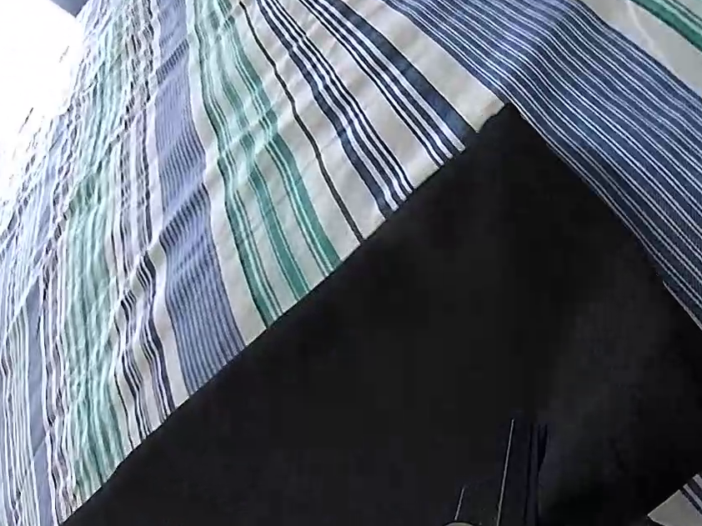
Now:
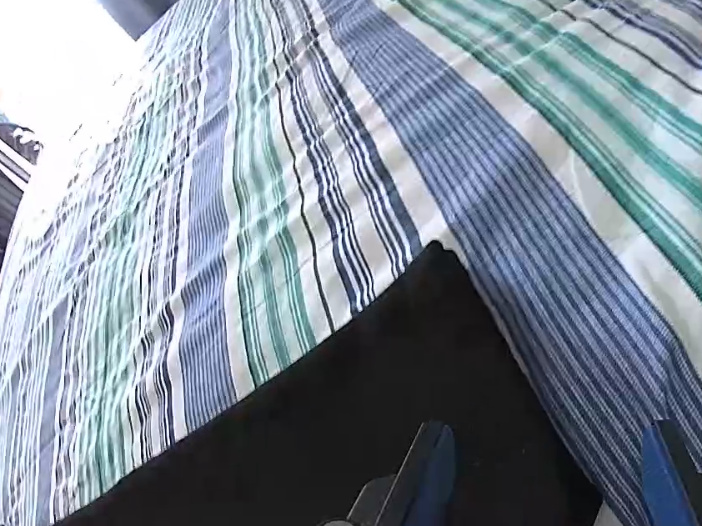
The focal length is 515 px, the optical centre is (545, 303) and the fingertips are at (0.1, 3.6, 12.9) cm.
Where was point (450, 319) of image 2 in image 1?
[537, 190]
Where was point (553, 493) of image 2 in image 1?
[683, 373]
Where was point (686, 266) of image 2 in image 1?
out of view
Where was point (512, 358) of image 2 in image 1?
[624, 224]
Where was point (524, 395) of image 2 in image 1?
[638, 264]
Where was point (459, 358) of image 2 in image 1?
[561, 231]
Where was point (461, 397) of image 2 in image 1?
[554, 279]
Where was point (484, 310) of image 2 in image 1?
[573, 175]
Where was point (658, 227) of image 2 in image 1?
out of view
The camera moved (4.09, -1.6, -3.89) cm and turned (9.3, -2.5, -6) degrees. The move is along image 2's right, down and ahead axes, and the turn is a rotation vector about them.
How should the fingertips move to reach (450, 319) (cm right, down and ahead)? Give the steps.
Same point in image 1: (537, 190)
Lens distortion: small
Without the rotation = (537, 190) rotated by (-9.3, 2.5, 6) degrees = (567, 276)
Disparity in x = 567 - 450 = 117 px
Pixels from centre = 567 - 545 = 22 px
Depth = (focal length * move right - pixels from centre * move ahead) / disparity = (515 * 4.09 - 22 * (-3.89)) / 117 = (2106.35 - (-85.58)) / 117 = 2191.93 / 117 = 18.7 cm
Right of the camera = (x - centre x) * depth / focal length = (450 - 545) * 18.7 / 515 = -3.4 cm
Down from the camera = (y - centre y) * depth / focal length = (319 - 303) * 18.7 / 515 = 0.6 cm
From the fingertips = (right, down, depth) - fingertips = (-3.4, 0.6, 18.7) - (0.1, 3.6, 12.9) = (-3.5, -3.0, 5.8) cm
Is that point where the fingertips would close? no
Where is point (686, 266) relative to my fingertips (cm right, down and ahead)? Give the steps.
Same point in image 1: out of view, so can't triangulate
Depth by eye: about 18.1 cm
Right of the camera: about 5.1 cm
Down from the camera: about -1.4 cm
From the fingertips = (right, down, depth) - fingertips = (5.1, -1.4, 18.1) - (0.1, 3.6, 12.9) = (5.0, -5.0, 5.2) cm
Is that point where the fingertips would close? no
